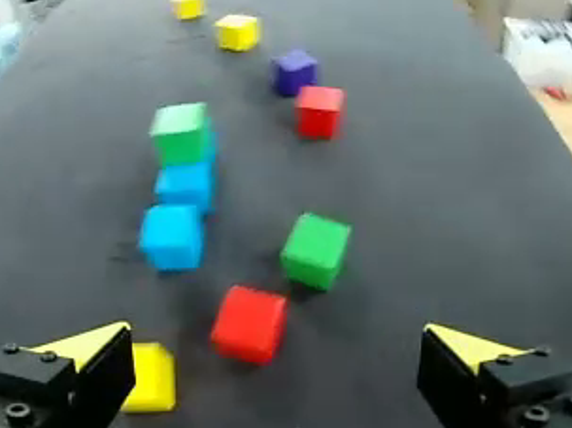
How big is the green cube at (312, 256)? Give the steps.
Physical size ≈ 4.1 cm
Endpoints: (303, 283), (325, 219)
Size in the image = √((325 - 303)² + (283 - 219)²) = 68 px
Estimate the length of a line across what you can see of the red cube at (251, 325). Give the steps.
Physical size ≈ 3.6 cm
Endpoints: (217, 315), (282, 334)
Size in the image = √((282 - 217)² + (334 - 315)²) = 68 px
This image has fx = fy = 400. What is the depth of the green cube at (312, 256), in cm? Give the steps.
Depth = focal length × physical size / size in the image = 400 × 4.1 / 68 = 24.1 cm
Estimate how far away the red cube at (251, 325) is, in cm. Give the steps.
Depth = focal length × physical size / size in the image = 400 × 3.6 / 68 = 21.2 cm
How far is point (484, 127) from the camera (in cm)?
32.7
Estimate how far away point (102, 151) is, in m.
0.338
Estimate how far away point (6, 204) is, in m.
0.303
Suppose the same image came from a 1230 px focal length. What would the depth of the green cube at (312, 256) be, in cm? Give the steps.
Depth = focal length × physical size / size in the image = 1230 × 4.1 / 68 = 74.2 cm
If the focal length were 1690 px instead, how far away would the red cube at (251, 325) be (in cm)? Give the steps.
Depth = focal length × physical size / size in the image = 1690 × 3.6 / 68 = 89.5 cm
